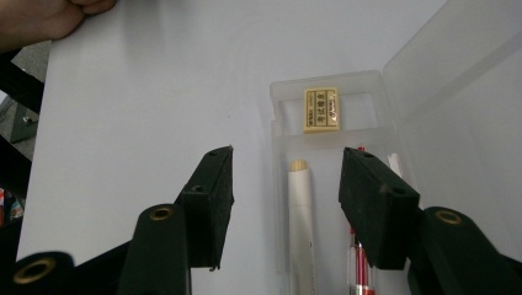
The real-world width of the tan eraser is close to 20 mm.
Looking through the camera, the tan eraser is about 171 mm away.
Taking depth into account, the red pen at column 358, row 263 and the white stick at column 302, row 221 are 34 mm apart.
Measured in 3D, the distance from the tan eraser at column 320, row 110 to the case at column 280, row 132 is 31 mm.
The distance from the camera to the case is 184 mm.
